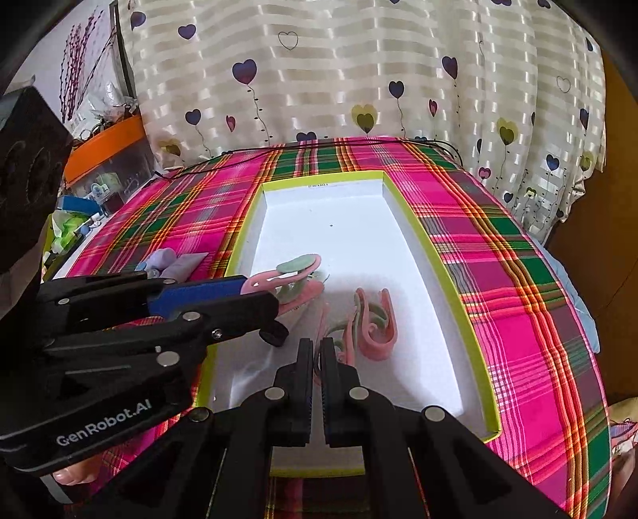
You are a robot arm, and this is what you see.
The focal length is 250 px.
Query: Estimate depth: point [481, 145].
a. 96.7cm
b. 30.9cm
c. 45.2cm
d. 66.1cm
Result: c
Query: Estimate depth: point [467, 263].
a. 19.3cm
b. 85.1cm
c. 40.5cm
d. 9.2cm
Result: a
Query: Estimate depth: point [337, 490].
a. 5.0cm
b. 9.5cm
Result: b
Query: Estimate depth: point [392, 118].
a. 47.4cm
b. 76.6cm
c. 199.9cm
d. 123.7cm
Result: a
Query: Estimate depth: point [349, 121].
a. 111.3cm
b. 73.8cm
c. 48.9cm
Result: c
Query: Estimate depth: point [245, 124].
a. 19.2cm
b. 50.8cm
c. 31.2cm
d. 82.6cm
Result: b
